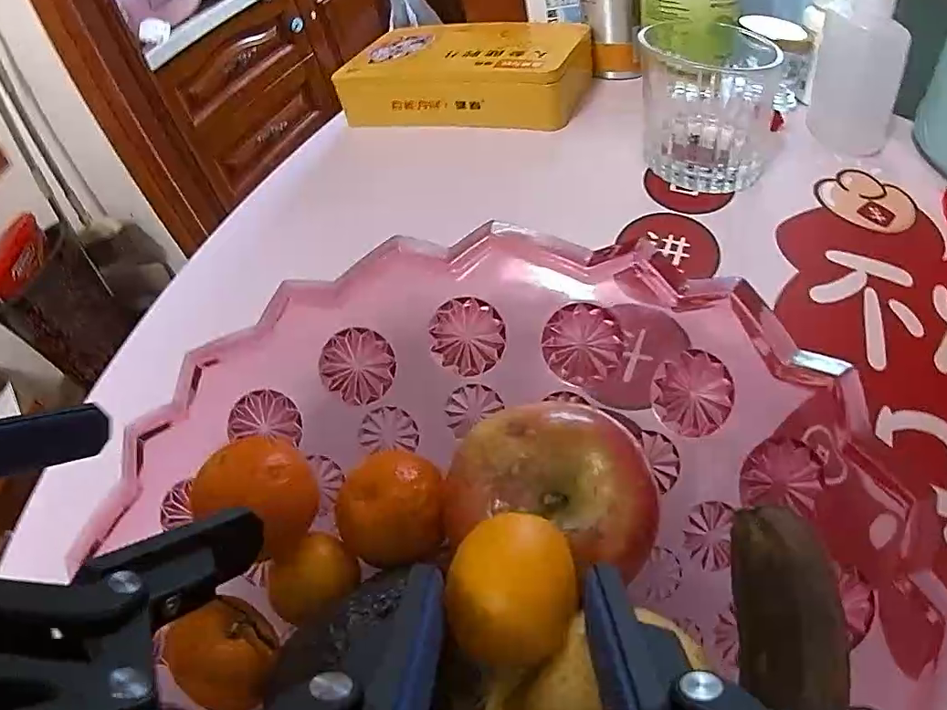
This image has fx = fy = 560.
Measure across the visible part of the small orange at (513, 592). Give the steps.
True span ≈ 3.6 cm
Opposite edges: (513, 512), (513, 671)
Apparent span = 671 - 512 = 159 px
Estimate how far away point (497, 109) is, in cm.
34.0
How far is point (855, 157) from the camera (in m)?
0.304
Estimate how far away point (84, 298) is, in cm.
91.2
